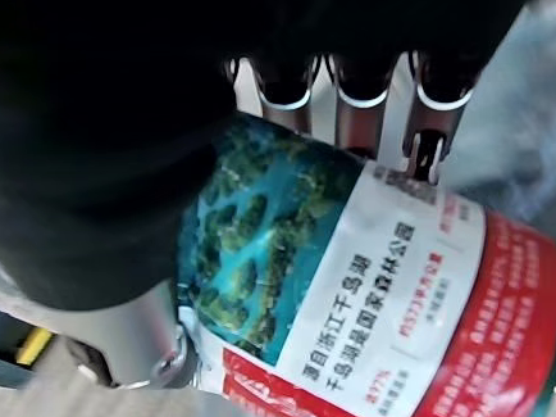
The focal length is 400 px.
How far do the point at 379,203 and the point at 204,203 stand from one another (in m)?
0.038

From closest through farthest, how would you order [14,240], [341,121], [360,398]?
[14,240] → [360,398] → [341,121]

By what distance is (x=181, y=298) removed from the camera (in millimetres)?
87

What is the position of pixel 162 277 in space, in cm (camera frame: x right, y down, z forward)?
(-2.2, 1.3, 7.7)

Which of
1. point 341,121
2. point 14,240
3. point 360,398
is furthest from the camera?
point 341,121

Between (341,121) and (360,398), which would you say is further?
(341,121)

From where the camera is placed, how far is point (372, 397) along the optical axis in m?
0.080

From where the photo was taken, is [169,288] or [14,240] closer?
[14,240]

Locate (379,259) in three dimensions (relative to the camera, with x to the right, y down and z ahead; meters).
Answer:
(0.021, 0.011, 0.083)

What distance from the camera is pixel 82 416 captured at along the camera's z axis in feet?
2.104

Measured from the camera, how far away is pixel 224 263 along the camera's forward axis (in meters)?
0.085

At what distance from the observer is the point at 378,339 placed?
81 mm

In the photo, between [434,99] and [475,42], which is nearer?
[475,42]

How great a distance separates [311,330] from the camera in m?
0.082

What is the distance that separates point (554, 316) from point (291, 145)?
67 mm

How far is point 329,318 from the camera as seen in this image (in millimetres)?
82

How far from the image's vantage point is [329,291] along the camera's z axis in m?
0.082

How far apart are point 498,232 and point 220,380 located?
72 millimetres

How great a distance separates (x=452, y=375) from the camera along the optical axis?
7.8 cm

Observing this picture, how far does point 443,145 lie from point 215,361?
0.293ft

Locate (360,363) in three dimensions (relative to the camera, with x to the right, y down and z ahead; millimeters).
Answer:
(17, 32, 81)
